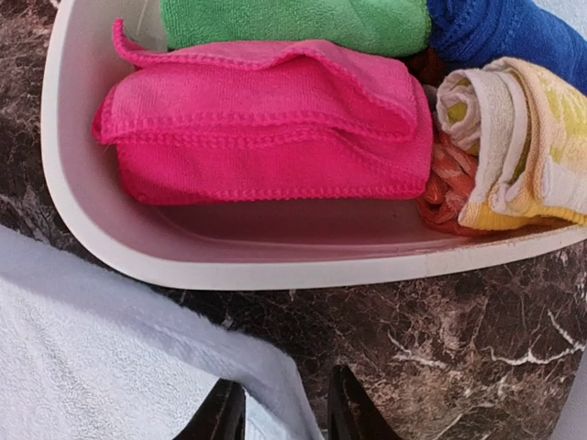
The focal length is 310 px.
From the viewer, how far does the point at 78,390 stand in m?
0.133

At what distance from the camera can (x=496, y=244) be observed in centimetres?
11.3

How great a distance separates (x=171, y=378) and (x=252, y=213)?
0.322 feet

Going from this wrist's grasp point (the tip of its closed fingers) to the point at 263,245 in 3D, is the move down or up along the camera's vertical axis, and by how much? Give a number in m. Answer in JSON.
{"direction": "up", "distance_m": 0.039}

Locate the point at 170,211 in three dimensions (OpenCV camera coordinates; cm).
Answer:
(-6.0, -0.5, 15.7)

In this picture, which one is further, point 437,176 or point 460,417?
point 460,417

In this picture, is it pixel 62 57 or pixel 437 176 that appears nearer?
pixel 62 57

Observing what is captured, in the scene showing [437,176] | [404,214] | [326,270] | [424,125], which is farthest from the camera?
[404,214]

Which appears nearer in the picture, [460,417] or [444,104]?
[444,104]

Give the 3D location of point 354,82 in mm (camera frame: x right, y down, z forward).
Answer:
(27, -54, 113)

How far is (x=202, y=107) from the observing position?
11.1 cm

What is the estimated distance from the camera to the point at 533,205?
11.2cm

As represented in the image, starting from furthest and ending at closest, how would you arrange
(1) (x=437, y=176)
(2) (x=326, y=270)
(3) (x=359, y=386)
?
(1) (x=437, y=176)
(2) (x=326, y=270)
(3) (x=359, y=386)

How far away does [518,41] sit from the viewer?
10.7 centimetres

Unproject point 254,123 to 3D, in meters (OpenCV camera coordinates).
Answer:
(-0.011, -0.036, 0.112)

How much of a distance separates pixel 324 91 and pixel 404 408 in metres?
0.206

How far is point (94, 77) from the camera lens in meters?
0.111

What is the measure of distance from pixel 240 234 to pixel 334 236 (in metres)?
0.051

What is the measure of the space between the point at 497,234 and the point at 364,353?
107 millimetres

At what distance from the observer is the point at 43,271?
13.9 cm

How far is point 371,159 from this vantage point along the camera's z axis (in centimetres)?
12.5

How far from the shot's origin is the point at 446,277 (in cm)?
19.6

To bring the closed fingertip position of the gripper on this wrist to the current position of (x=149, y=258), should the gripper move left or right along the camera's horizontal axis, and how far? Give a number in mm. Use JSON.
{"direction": "left", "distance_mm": 42}

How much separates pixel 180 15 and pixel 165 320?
0.151 metres

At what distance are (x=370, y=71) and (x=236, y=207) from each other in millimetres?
96

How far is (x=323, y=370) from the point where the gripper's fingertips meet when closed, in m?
0.095

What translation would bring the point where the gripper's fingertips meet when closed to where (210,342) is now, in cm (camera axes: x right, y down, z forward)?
(-3.9, 1.1, 5.8)
